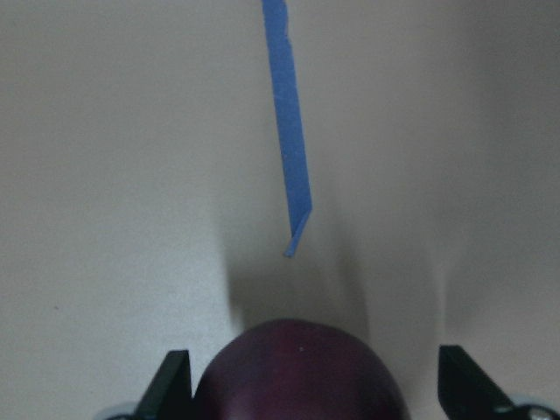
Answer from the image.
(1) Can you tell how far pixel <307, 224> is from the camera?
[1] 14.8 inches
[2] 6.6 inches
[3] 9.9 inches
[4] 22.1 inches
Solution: 2
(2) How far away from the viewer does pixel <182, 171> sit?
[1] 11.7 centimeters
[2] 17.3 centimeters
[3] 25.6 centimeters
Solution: 2
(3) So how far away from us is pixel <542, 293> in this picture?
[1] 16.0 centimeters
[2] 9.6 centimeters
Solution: 1
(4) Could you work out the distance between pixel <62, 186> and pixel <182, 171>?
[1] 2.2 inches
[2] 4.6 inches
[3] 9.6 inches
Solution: 1
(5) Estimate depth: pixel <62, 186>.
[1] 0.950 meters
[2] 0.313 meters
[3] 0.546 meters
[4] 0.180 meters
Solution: 4
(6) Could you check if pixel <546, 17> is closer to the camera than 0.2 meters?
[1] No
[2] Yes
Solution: 2
